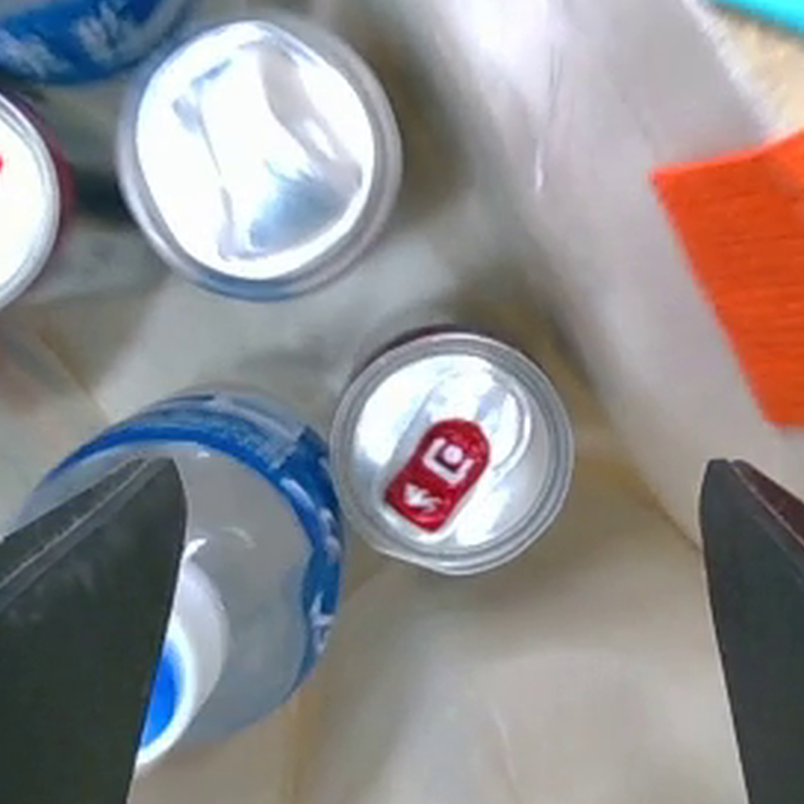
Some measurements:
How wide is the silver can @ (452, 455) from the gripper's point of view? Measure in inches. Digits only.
2.0
